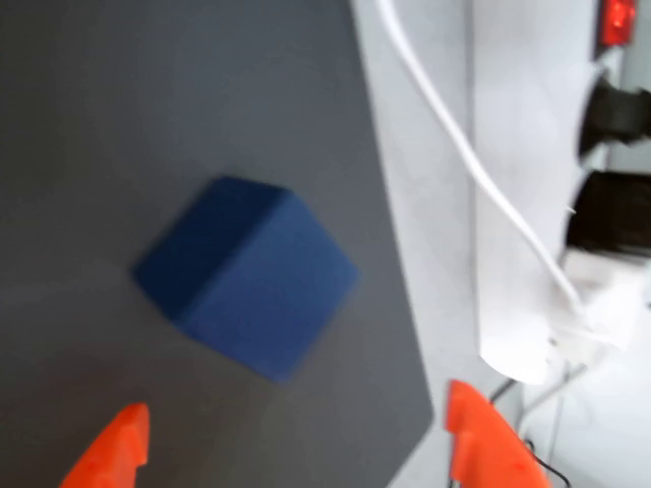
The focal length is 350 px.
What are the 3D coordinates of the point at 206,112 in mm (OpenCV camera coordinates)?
(-48, -56, 145)

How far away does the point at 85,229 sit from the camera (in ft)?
0.410

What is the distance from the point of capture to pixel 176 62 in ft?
0.440

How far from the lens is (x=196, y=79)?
0.140m

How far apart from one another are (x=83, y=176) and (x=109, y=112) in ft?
0.079

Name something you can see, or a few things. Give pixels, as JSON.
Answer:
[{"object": "white power strip", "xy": [539, 203]}, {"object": "cube", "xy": [248, 289]}]

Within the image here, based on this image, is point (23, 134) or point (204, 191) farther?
point (204, 191)

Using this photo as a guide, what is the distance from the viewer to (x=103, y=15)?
4.57 inches

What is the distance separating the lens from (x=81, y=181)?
0.399 feet

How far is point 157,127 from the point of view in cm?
13.4

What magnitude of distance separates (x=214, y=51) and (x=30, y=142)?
7.4cm

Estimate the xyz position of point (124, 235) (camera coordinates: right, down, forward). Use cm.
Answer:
(-7.5, -0.5, 13.3)

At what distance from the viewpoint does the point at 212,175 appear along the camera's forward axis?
0.151 meters

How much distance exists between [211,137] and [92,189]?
4.9cm

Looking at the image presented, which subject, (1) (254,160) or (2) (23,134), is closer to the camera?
(2) (23,134)

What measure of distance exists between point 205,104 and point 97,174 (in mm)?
49

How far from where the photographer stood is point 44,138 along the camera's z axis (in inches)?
4.43
